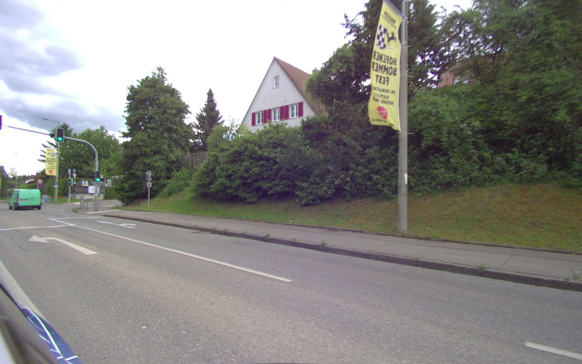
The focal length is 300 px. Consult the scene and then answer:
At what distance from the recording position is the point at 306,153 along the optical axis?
14.2 m

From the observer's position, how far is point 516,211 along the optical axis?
865 cm

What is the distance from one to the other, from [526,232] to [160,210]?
64.9 ft

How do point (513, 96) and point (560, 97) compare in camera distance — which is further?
point (513, 96)

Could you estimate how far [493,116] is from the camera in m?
10.6

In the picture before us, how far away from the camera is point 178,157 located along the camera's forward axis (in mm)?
26302

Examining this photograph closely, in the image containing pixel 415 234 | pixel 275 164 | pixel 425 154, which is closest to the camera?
pixel 415 234

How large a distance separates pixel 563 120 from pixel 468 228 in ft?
14.5

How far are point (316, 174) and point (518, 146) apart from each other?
7402 millimetres

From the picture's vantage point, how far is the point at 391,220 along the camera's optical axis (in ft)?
34.5

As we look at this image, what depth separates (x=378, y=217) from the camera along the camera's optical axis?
1099cm

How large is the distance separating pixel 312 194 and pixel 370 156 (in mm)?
3117

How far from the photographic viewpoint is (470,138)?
35.4ft

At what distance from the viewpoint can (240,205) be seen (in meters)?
16.7

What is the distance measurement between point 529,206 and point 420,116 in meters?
4.34

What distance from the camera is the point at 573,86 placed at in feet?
29.4

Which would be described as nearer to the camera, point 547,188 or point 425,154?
point 547,188

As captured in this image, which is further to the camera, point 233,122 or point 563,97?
point 233,122

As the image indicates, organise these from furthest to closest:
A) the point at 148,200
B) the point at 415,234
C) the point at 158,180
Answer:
1. the point at 158,180
2. the point at 148,200
3. the point at 415,234

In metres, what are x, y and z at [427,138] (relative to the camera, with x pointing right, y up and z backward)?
(4.89, 1.43, -10.49)

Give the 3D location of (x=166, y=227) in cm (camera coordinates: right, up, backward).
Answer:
(-539, -202, -1358)

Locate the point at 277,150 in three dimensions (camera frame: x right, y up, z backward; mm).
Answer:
(-462, 1540, -15633)

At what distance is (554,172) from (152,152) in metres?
26.5
